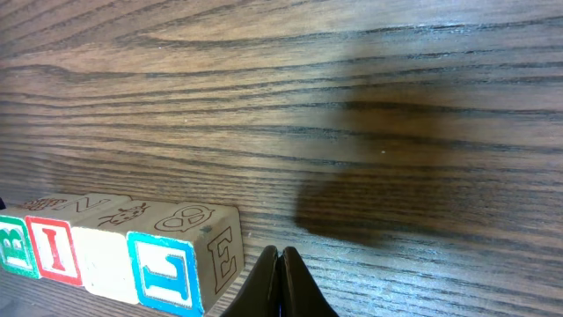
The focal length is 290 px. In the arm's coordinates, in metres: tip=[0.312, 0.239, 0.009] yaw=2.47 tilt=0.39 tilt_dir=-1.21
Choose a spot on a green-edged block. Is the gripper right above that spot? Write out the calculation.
Green-edged block: pixel (16, 250)
Spot straight below the gripper: (294, 236)
Gap right in the image: about -0.125 m
Gap up in the image: about -0.016 m
Image right, in the arm's axes = (cos(yaw), sin(yaw)) = (cos(2.47), sin(2.47)) = (-0.783, 0.622)
Image up, in the arm's axes = (-sin(yaw), cos(yaw)) = (-0.622, -0.783)
Move = gap right * image right + gap up * image up = -0.125 * (-0.783, 0.622) + (-0.016) * (-0.622, -0.783) = (0.108, -0.065) m
Target = tip + move = (0.312, 0.239) + (0.108, -0.065) = (0.420, 0.174) m
Length of the move = sqrt(0.108^2 + (-0.065)^2) = 0.126 m
Lined up (within 0.02 m)? 0.126 >= 0.02, so no
